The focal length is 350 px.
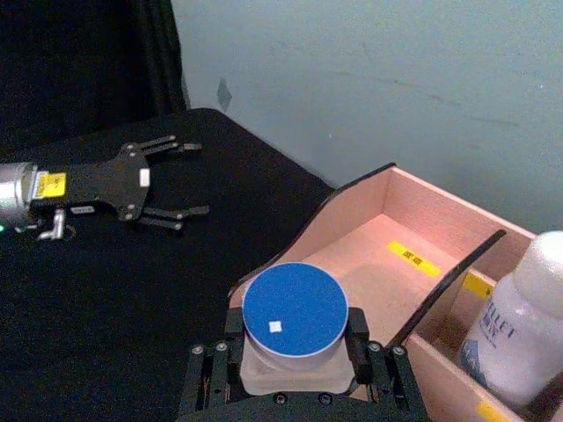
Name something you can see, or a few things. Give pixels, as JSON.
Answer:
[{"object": "clear blue-lidded jar", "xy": [293, 329]}]

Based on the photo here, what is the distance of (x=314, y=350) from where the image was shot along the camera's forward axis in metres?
0.135

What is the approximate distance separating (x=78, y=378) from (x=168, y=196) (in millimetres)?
282

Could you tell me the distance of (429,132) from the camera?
0.371m

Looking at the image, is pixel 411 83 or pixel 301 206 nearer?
pixel 411 83

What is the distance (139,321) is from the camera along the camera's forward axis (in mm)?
354

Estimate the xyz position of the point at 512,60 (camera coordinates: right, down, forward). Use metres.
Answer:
(0.192, -0.125, 0.283)

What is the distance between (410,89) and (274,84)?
0.265 meters

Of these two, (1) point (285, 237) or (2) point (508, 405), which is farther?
(1) point (285, 237)

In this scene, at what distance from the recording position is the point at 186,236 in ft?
1.498

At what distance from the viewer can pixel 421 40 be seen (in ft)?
1.115

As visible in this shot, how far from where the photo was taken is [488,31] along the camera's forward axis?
28.9 cm

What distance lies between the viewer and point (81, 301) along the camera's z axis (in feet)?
1.230

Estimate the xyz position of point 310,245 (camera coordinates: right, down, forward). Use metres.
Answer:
(0.026, 0.030, 0.298)

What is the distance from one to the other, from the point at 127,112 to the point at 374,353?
88.6 centimetres

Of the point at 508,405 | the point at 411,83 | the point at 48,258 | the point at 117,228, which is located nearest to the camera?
the point at 508,405

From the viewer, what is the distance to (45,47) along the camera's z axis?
0.701 m

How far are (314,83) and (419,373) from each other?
1.303 ft
